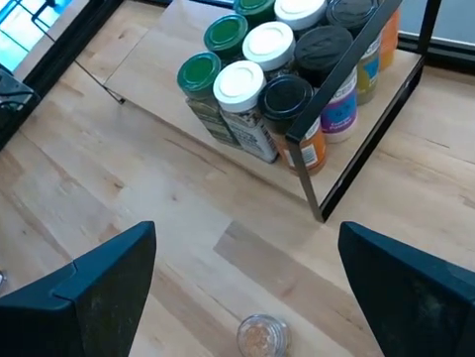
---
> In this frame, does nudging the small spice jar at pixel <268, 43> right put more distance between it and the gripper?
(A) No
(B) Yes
B
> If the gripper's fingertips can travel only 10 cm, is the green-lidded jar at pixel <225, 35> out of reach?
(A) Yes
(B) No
A
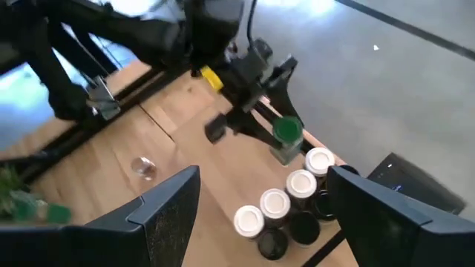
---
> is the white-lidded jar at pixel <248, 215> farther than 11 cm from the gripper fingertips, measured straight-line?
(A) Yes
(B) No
A
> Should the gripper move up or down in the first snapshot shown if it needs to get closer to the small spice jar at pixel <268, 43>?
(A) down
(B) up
B
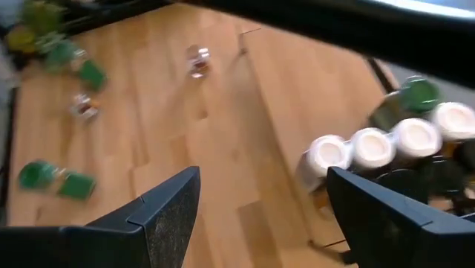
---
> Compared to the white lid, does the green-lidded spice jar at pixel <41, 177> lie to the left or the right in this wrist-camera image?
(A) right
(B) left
B
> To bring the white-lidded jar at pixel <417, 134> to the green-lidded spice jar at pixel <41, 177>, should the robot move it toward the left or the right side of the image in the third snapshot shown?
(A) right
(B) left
B
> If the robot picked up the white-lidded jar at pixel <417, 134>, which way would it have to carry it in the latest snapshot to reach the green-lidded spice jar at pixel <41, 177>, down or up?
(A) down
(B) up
A
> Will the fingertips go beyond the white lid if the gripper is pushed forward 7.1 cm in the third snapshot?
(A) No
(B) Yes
A
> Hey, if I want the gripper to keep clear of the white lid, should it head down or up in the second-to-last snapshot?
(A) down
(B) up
B
